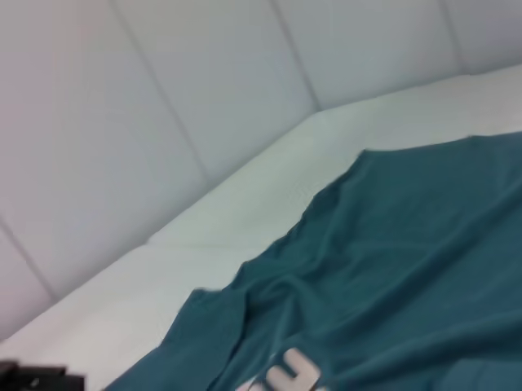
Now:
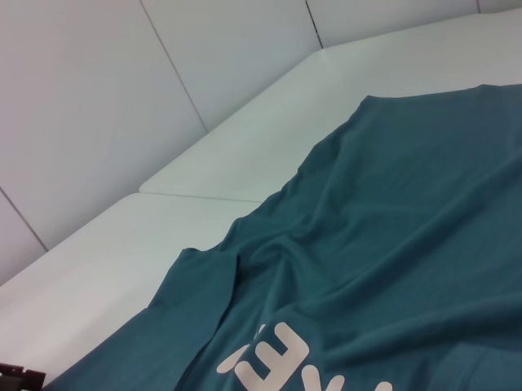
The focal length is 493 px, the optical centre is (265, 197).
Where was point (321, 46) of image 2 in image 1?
[319, 109]
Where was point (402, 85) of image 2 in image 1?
[396, 139]
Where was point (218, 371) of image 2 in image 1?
out of view
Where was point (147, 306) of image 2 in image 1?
[159, 345]
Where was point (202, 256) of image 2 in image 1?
[212, 296]
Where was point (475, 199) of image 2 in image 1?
[469, 234]
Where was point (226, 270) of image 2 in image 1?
[236, 306]
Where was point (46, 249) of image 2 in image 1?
[54, 299]
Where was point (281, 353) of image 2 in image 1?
[293, 377]
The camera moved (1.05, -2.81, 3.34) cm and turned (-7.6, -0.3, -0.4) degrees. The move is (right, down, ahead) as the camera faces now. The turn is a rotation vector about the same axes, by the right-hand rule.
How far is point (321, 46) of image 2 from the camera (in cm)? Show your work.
Match in image 1: (319, 109)
Lens distortion: small
With the camera's turn undone = (319, 109) rotated by (7.6, 0.3, 0.4) degrees = (324, 40)
Parallax in y = 40 - 46 = -6 px, too small to triangulate
Depth ≈ 120.7 cm
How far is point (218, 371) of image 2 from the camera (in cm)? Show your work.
Match in image 1: out of view, so can't triangulate
Depth ≈ 40.5 cm
